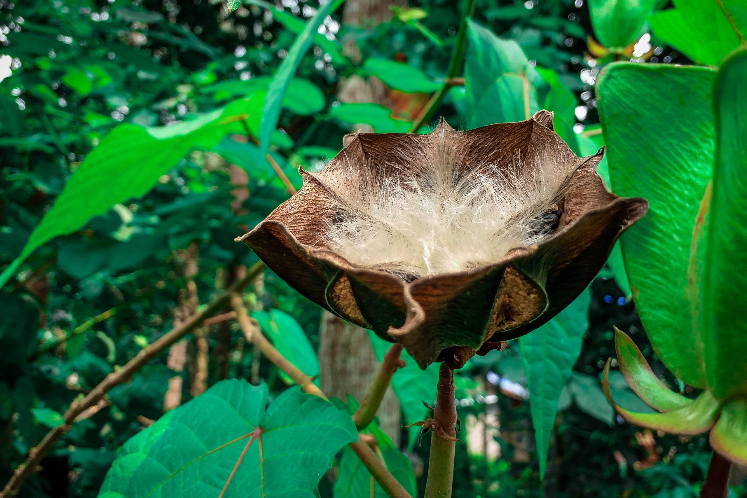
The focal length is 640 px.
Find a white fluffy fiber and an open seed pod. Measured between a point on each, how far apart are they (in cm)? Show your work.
White fluffy fiber: at (439, 210), depth ≈ 12.4 cm
Open seed pod: at (447, 233), depth ≈ 11.5 cm
Difference across the image ≈ 0.5 cm
Depth difference = 12.4 − 11.5 = 0.9 cm
Distance = √(difference across the image² + depth difference²) = √(0.5² + 0.9²) = 1.0 cm
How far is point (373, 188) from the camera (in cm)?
12.9
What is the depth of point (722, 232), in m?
0.089
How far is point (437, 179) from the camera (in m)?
0.131
